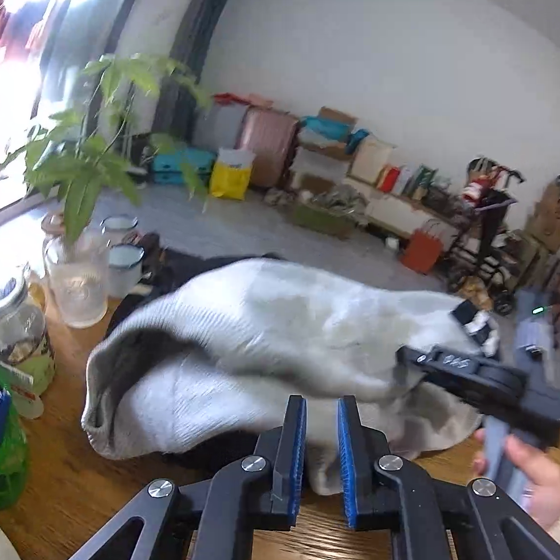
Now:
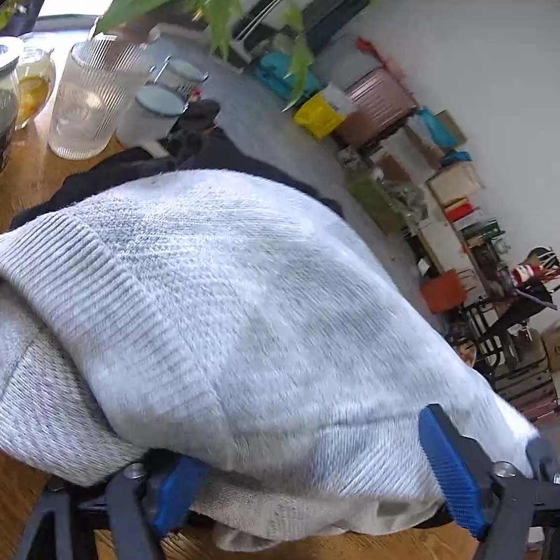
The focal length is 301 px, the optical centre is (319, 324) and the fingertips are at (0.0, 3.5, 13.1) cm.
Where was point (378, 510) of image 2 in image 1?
[433, 426]
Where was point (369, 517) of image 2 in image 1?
[429, 433]
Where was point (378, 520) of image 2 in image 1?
[438, 434]
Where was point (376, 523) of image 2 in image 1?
[439, 436]
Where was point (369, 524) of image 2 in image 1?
[434, 439]
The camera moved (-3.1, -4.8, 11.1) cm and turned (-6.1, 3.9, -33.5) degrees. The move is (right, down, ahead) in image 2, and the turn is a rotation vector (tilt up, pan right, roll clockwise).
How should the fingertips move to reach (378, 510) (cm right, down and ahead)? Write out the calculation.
Match in image 1: (433, 426)
Lens distortion: too large to triangulate
Depth by eye ≈ 25.7 cm
Right of the camera ≈ 6.0 cm
Down from the camera ≈ 18.8 cm
Offset = (right, down, depth) - fingertips = (6.0, 18.8, 25.7) - (0.0, 3.5, 13.1) = (6.0, 15.3, 12.6) cm
Between the fingers? no
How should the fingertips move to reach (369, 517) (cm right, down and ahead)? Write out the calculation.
Match in image 1: (429, 433)
Lens distortion: too large to triangulate
Depth by eye ≈ 25.1 cm
Right of the camera ≈ 5.0 cm
Down from the camera ≈ 19.2 cm
Offset = (right, down, depth) - fingertips = (5.0, 19.2, 25.1) - (0.0, 3.5, 13.1) = (5.0, 15.7, 12.0) cm
Between the fingers? no
